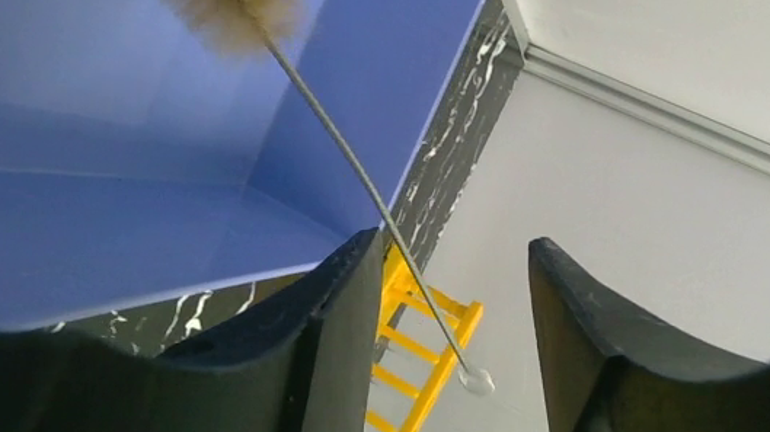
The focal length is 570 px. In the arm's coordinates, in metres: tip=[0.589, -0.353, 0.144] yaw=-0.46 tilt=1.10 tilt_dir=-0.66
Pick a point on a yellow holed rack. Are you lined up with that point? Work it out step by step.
Yellow holed rack: at (399, 290)
Where the gripper would land if lowered straight down: (117, 71)
Gap right in the picture: about 0.068 m
Gap up in the picture: about -0.364 m
Picture right, in the arm's axes = (cos(yaw), sin(yaw)) = (cos(-0.46), sin(-0.46)) = (0.896, -0.444)
Picture up, in the arm's axes = (-sin(yaw), cos(yaw)) = (0.444, 0.896)
Move = gap right * picture right + gap up * picture up = 0.068 * (0.896, -0.444) + (-0.364) * (0.444, 0.896) = (-0.101, -0.356) m
Goal = tip + move = (0.589, -0.353) + (-0.101, -0.356) = (0.488, -0.709) m
Length of the move = sqrt((-0.101)^2 + (-0.356)^2) = 0.370 m
Lined up (within 0.02 m)? 0.370 >= 0.02, so no
